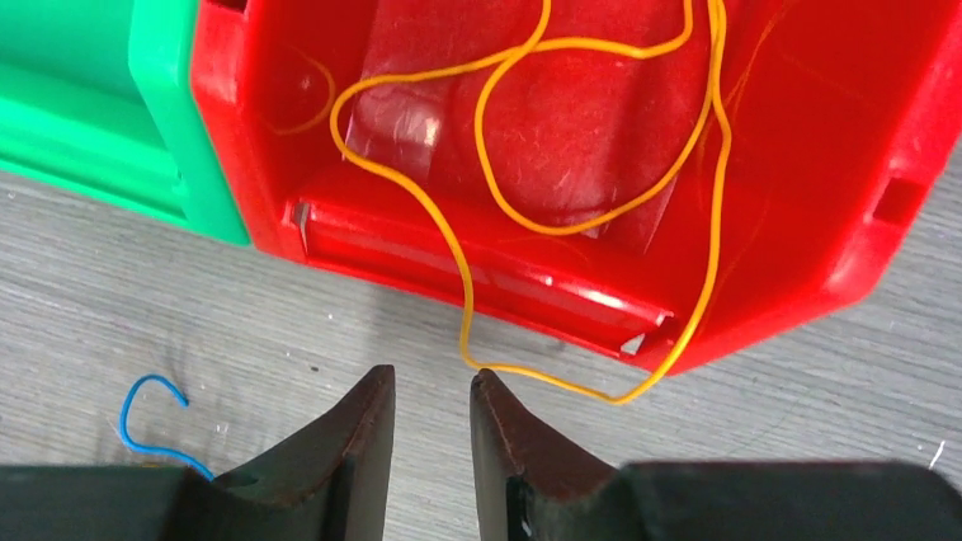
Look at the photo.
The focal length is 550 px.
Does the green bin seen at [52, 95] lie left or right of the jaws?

Left, I think.

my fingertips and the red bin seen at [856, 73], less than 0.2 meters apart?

yes

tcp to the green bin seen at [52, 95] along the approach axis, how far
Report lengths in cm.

4.5 centimeters in the pointing direction.

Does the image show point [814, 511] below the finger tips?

Yes.

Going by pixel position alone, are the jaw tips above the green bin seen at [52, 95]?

No.

